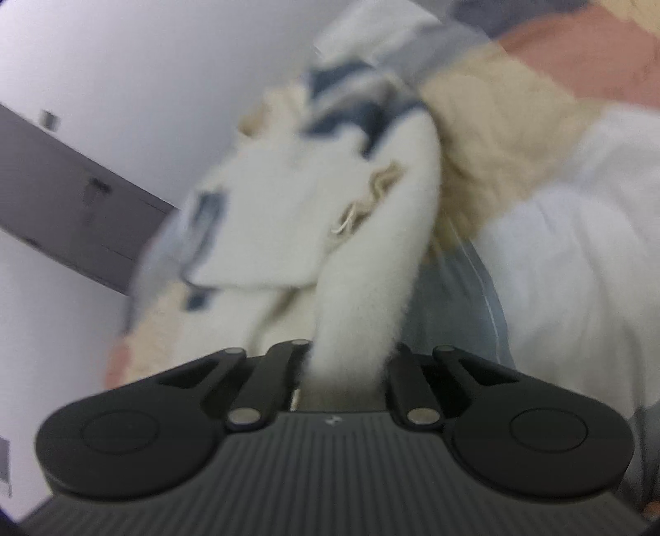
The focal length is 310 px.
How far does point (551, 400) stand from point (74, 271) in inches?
89.67

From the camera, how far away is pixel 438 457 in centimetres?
4.6

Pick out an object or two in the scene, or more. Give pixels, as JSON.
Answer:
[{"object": "dark headboard panel", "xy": [62, 197]}]

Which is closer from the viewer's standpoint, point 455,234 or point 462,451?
point 462,451

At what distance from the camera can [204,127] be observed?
1140 mm

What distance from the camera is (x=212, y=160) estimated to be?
1270 mm

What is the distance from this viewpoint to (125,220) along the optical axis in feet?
4.425

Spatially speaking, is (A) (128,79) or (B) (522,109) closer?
(B) (522,109)

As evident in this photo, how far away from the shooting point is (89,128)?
0.957m

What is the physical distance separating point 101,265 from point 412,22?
1996 mm

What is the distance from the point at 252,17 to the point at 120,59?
56.2 cm

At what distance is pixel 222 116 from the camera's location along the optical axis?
3.686 feet

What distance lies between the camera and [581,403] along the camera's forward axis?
1.93 inches

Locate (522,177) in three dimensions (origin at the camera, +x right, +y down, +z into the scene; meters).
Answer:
(0.139, -0.064, 0.195)

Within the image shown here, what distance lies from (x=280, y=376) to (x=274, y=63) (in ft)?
4.077

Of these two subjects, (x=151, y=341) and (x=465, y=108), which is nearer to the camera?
(x=465, y=108)

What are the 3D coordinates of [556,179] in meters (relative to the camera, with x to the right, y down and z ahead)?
(0.154, -0.058, 0.171)

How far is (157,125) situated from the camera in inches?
42.07
